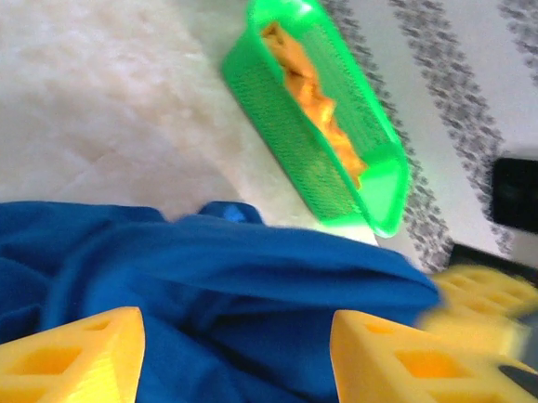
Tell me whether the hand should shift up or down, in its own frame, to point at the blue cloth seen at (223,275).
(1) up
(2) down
2
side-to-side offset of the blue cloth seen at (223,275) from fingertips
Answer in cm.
left 0.6 centimeters
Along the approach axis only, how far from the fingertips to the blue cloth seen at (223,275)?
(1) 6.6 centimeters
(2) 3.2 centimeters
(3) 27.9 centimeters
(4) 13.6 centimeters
1
